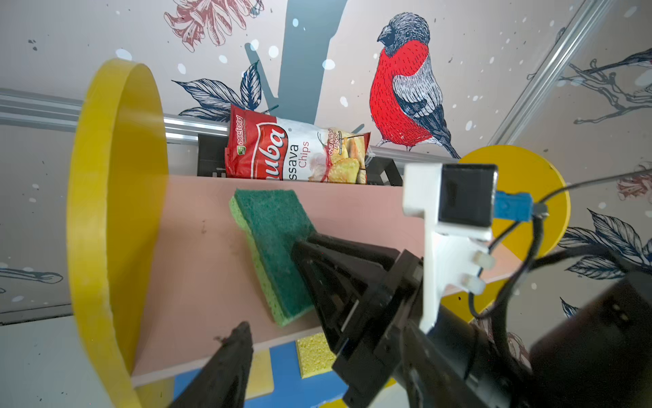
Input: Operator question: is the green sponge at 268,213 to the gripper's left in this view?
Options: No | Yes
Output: Yes
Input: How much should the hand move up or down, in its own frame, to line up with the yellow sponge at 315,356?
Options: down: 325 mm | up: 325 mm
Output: down: 325 mm
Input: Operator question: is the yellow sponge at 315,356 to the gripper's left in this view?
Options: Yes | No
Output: Yes
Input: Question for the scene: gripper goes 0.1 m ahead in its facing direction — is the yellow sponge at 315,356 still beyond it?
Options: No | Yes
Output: Yes
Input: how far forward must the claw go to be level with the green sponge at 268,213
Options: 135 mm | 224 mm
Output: 135 mm
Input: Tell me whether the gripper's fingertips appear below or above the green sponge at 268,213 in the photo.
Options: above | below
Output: below
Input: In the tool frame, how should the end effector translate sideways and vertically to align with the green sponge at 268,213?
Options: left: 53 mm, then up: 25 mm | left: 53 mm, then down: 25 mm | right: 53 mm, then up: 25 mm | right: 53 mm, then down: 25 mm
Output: left: 53 mm, then down: 25 mm
